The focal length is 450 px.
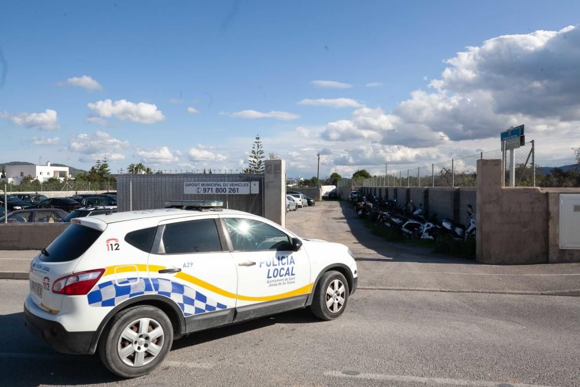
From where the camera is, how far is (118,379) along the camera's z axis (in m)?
4.75

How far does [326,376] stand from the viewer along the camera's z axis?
4730mm

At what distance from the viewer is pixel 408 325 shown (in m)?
6.55

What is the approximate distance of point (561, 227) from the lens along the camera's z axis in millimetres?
11078

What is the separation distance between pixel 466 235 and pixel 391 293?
6785 mm

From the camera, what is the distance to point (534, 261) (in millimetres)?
11297

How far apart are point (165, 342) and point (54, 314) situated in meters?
1.15

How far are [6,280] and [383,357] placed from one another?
8.65 metres

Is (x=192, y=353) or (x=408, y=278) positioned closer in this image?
(x=192, y=353)

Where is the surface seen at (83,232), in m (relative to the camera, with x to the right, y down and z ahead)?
(-2.30, 0.43, 5.05)

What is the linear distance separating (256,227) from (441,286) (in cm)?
481

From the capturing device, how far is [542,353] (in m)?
5.42

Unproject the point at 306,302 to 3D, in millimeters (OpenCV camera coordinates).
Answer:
(235, 1547, 6441)

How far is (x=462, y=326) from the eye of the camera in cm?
650

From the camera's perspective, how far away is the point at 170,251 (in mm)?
5195

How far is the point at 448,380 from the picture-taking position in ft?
15.2

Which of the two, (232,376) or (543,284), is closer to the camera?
(232,376)

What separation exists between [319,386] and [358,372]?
531 mm

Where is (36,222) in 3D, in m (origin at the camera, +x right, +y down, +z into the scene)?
(-7.66, 0.88, 13.74)

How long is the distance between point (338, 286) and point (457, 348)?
187 centimetres

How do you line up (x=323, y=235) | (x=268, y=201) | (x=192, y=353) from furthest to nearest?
(x=323, y=235)
(x=268, y=201)
(x=192, y=353)

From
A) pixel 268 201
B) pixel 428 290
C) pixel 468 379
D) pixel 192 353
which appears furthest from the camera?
pixel 268 201

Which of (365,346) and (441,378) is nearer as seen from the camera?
(441,378)
